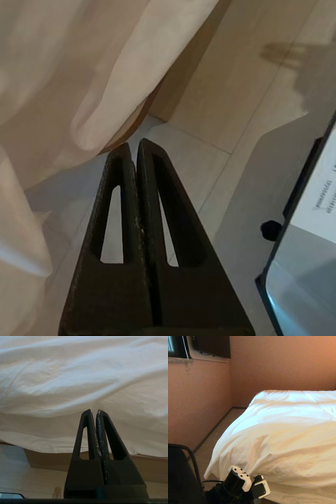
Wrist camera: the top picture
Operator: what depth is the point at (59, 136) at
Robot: 327 mm.
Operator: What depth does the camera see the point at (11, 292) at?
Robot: 260 mm.
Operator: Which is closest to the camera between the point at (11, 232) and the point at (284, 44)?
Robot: The point at (11, 232).
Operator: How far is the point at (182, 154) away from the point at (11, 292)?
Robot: 446 mm.
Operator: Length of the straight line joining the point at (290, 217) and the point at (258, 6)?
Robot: 403 mm.
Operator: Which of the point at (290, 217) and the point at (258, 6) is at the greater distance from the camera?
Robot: The point at (258, 6).
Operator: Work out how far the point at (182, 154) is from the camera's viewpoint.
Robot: 665 mm.
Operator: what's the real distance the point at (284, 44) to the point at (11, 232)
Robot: 550 mm.
